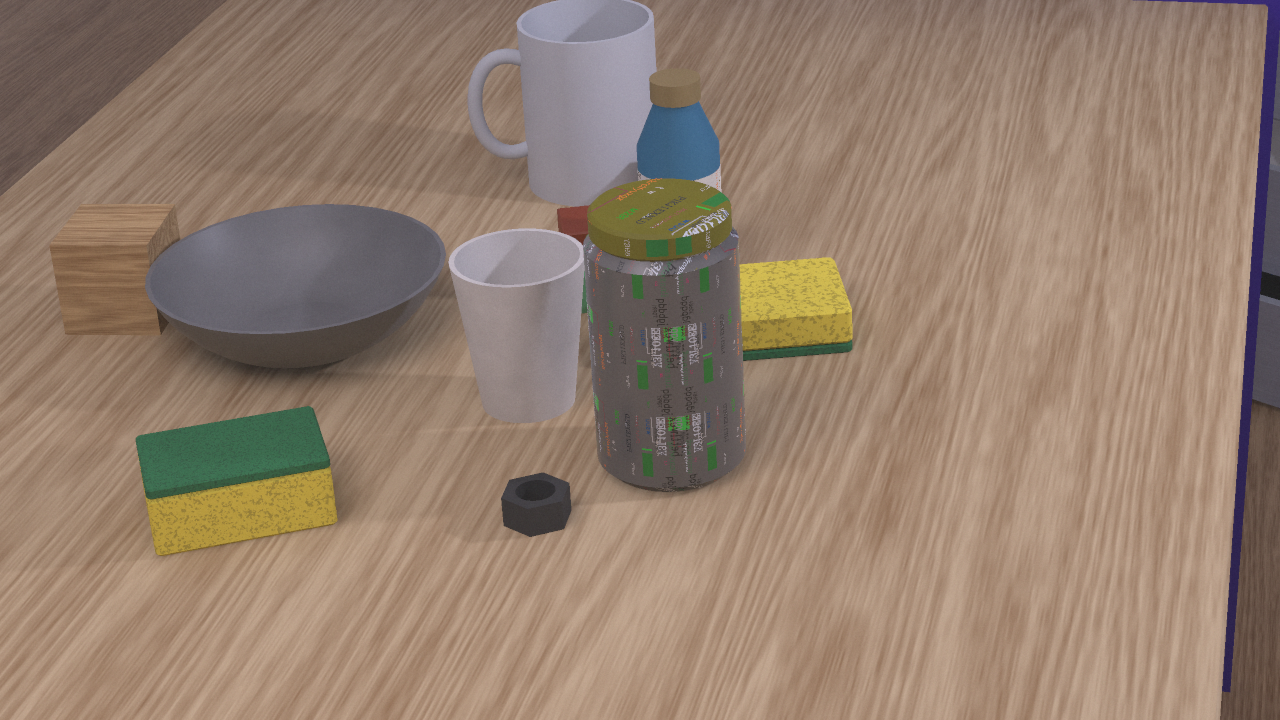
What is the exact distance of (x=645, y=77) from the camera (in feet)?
5.21

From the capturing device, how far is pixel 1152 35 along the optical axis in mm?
1836

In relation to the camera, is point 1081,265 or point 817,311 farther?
point 1081,265

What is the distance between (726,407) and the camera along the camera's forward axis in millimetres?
1263

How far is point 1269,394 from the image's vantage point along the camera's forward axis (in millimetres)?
2617

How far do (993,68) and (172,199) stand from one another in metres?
0.60

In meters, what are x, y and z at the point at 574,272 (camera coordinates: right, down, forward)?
(-0.035, -0.047, 1.316)

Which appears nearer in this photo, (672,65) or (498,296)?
(498,296)

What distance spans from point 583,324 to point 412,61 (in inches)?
18.99

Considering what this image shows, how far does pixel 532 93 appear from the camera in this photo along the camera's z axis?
159.0cm

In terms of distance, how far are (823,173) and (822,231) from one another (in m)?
0.09

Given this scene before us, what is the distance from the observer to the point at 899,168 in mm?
1638

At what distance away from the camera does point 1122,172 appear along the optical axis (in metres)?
1.61

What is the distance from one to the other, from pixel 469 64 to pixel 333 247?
381 mm

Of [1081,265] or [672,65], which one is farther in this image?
[672,65]

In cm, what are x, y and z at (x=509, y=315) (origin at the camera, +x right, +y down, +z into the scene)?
(-7.0, -2.4, 131.0)

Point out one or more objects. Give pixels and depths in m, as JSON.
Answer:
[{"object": "cup", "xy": [522, 319], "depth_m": 1.312}, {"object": "cube", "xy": [111, 267], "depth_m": 1.453}]

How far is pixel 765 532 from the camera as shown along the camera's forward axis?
4.059ft
